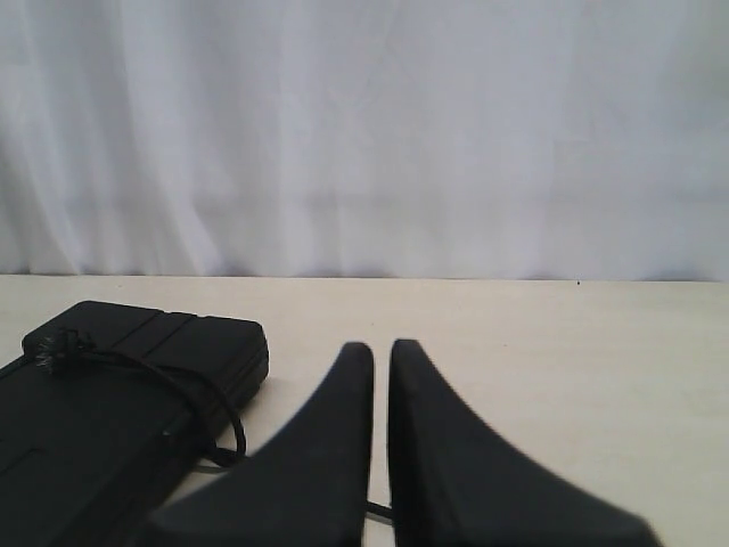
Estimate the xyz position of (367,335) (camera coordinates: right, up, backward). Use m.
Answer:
(0.004, -0.092, -0.604)

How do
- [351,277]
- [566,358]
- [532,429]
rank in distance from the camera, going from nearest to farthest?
[532,429]
[566,358]
[351,277]

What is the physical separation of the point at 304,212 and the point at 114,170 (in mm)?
250

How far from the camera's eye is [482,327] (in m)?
0.610

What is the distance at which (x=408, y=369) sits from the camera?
0.100 m

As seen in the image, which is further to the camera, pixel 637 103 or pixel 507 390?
pixel 637 103

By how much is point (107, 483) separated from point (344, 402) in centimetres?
31.7

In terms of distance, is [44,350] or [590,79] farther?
[590,79]

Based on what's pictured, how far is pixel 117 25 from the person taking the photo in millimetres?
638

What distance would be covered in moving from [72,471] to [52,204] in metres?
0.518

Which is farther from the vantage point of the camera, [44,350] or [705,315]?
[705,315]

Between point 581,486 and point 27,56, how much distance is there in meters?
0.731

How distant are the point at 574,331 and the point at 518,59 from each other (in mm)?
290

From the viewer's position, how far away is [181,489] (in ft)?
1.351

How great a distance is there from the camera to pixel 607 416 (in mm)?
464

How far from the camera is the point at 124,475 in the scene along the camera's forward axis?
0.354 m

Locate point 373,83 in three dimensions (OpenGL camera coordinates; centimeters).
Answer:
(1.1, 18.5, -62.6)

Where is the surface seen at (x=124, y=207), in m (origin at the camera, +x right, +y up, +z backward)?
(-0.315, 0.056, -0.747)

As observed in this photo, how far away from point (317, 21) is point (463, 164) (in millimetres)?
225

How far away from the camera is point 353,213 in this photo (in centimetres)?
70.2

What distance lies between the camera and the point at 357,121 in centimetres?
64.8

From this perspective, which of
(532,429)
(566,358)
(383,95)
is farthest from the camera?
(383,95)

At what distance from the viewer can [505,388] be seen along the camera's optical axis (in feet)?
1.661
